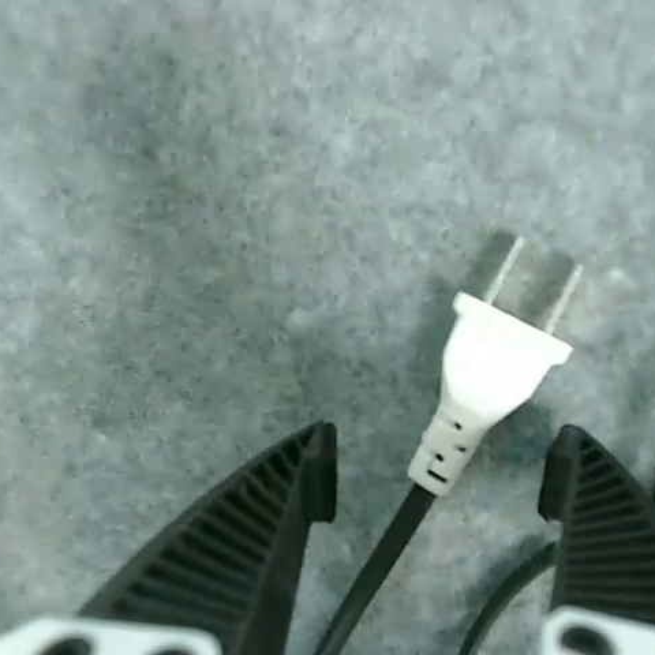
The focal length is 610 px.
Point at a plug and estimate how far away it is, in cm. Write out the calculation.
Location: (501, 348)
Endpoints: (451, 333), (526, 399)
Size in pixels = √((526 - 451)² + (399 - 333)²) = 100 px
Physical size ≈ 1.9 cm
Depth = focal length × physical size / size in pixels = 610 × 1.9 / 100 = 11.6 cm
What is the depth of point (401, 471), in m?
0.140
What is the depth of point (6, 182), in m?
0.171
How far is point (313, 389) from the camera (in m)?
0.145
